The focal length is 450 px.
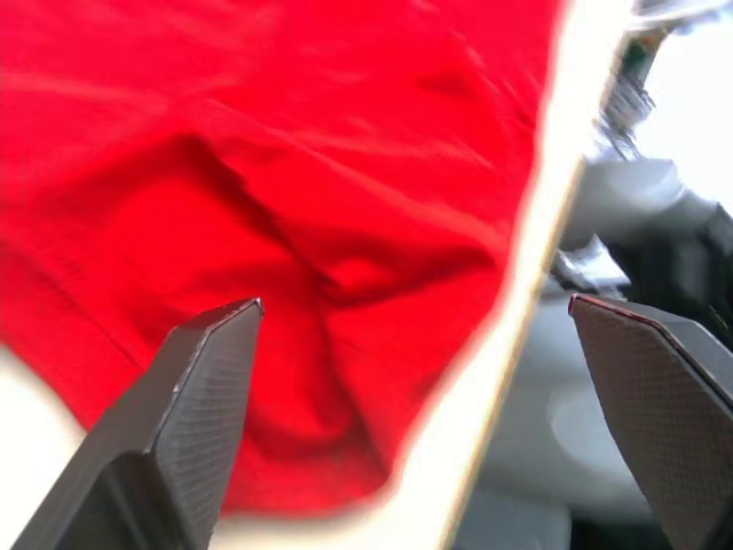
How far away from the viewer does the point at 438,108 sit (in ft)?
0.610

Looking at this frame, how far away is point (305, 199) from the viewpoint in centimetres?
12.9

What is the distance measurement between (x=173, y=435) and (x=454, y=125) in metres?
0.161

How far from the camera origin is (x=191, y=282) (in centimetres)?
11.8

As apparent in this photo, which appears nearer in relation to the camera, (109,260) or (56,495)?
(56,495)

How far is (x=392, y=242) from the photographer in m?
0.132

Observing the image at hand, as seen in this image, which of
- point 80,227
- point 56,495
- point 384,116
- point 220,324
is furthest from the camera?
point 384,116

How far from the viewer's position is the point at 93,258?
11.3cm

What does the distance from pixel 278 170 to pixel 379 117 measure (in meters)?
0.059

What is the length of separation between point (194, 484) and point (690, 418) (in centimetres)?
7.2

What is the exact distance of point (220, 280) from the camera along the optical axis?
121 mm

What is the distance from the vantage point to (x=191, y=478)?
6.5cm

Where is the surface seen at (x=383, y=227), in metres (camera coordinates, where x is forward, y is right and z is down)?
(0.132, 0.005, -0.014)

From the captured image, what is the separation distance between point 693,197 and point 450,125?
31.8cm

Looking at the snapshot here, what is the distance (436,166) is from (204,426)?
0.413 feet

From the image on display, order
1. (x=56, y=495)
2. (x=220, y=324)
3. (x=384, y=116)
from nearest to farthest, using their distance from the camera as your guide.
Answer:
1. (x=56, y=495)
2. (x=220, y=324)
3. (x=384, y=116)

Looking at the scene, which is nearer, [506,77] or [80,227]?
[80,227]

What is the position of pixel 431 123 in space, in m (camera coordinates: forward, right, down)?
(0.181, 0.026, -0.061)

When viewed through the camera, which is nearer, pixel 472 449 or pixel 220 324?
pixel 220 324

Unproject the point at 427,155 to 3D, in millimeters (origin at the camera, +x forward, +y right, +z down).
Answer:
(168, 23, -44)

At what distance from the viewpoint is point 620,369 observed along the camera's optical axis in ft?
0.270

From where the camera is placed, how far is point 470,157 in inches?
6.87

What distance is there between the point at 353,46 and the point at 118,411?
0.168m
